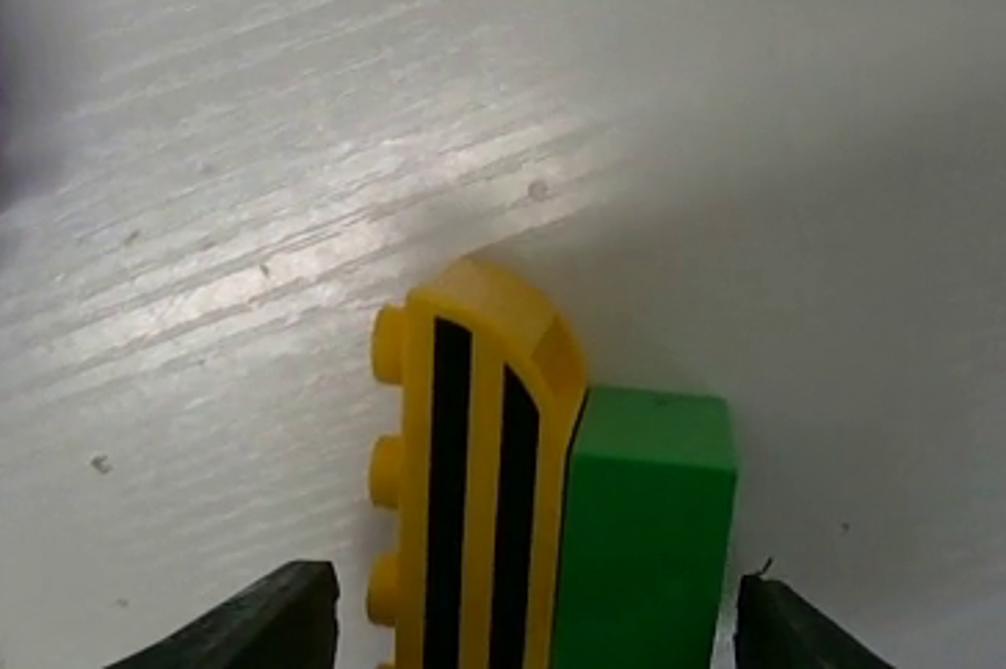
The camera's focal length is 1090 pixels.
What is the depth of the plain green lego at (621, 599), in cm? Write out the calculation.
Actual size ≈ 1.8 cm
Edge pixels: (559, 593), (718, 609)
Size in the image = √((718 - 559)² + (609 - 593)²) = 160 px
Distance from the camera = focal length · actual size / size in the image = 1090 · 1.8 / 160 = 12.3 cm
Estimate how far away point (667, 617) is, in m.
0.126
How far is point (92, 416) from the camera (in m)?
0.160
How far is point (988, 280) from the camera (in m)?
0.143
